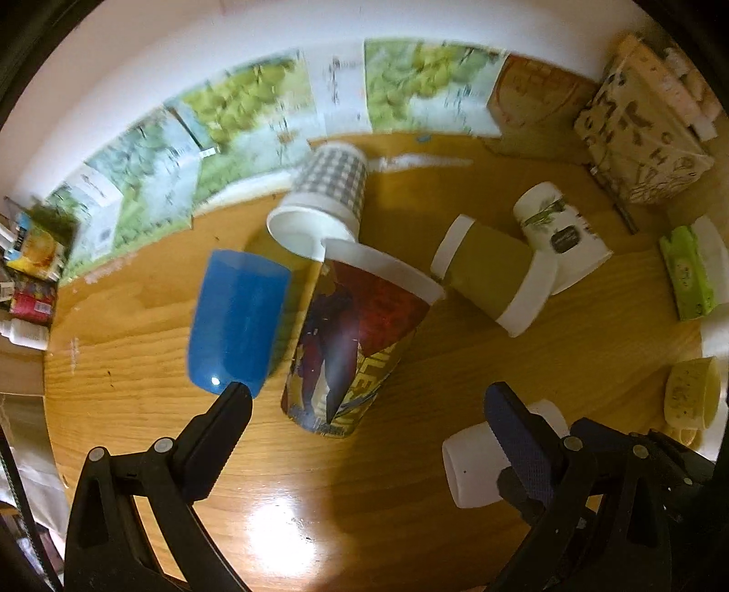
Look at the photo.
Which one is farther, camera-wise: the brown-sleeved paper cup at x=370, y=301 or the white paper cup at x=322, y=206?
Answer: white paper cup
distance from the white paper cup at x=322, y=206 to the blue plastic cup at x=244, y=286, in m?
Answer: 0.077
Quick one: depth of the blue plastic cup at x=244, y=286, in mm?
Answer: 181
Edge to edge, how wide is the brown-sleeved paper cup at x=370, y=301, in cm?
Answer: 6.0
